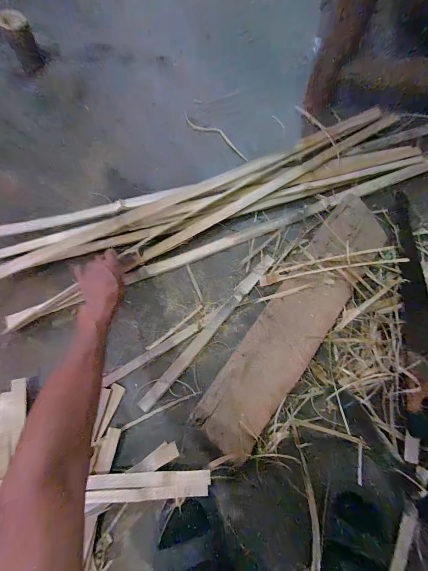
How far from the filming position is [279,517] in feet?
1.477

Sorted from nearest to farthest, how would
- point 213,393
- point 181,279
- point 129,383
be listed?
point 213,393
point 129,383
point 181,279

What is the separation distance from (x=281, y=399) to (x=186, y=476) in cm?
20.6

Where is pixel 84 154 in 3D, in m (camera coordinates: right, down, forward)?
(-0.309, -0.312, 0.622)

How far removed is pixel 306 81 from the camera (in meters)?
0.655

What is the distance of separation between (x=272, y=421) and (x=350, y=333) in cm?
22.5

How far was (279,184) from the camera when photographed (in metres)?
0.597

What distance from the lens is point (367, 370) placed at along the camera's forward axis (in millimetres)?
493

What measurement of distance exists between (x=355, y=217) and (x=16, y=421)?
759 millimetres

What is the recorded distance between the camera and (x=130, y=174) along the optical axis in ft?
2.097

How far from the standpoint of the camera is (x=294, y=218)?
1.946ft

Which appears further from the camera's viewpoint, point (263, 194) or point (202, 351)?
point (263, 194)

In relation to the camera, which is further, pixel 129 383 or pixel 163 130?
pixel 163 130

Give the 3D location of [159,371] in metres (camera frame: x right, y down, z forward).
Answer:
(-0.107, 0.169, 0.510)

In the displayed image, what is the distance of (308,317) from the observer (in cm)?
49.2

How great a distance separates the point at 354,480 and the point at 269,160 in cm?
67.8

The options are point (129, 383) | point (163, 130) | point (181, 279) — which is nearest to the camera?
point (129, 383)

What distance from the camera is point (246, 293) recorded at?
1.778ft

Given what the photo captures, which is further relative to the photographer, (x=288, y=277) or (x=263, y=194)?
(x=263, y=194)

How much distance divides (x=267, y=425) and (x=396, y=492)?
25.7 cm

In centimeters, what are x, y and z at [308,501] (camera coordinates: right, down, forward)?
(16.4, 37.4, 45.2)

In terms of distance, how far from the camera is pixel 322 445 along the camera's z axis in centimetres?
47.8

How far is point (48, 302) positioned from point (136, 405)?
0.273 metres
